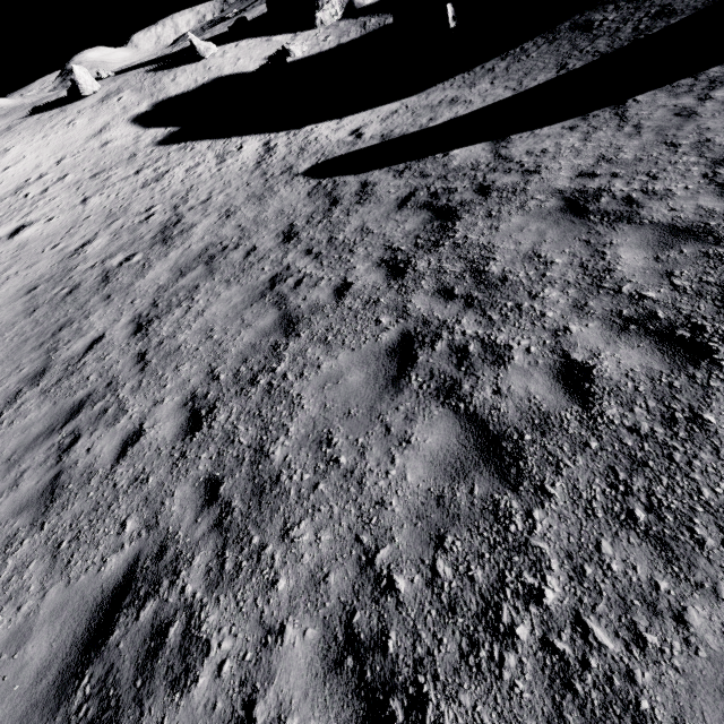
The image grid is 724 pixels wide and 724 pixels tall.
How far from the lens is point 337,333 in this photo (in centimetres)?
559

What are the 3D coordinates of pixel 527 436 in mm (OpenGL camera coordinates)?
(1540, -688, -3363)

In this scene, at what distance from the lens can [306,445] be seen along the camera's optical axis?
13.6 feet

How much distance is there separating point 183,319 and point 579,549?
766cm

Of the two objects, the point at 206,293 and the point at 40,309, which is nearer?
the point at 206,293

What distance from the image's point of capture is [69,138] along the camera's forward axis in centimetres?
2291

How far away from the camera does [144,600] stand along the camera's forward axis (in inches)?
136

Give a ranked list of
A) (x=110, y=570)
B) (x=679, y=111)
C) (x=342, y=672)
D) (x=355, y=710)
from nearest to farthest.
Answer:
1. (x=355, y=710)
2. (x=342, y=672)
3. (x=110, y=570)
4. (x=679, y=111)

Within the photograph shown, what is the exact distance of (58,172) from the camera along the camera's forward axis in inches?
790

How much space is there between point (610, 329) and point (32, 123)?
3818cm

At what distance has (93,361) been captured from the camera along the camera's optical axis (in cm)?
745

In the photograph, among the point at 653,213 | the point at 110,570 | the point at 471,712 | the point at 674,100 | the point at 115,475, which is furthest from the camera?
the point at 674,100

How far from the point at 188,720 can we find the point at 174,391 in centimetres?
421

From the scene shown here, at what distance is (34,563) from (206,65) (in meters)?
35.1

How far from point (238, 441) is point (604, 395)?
161 inches

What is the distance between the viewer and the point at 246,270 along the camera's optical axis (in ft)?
28.1

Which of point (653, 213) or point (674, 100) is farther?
point (674, 100)

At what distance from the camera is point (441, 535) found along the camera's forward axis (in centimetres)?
297

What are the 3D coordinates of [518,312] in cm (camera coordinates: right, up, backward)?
(201, 63, -464)

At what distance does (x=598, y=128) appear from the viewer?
27.5ft

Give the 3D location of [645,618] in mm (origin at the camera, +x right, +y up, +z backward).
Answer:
(1740, -1573, -2223)

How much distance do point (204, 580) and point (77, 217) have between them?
1826 centimetres

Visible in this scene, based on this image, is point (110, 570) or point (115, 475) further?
point (115, 475)
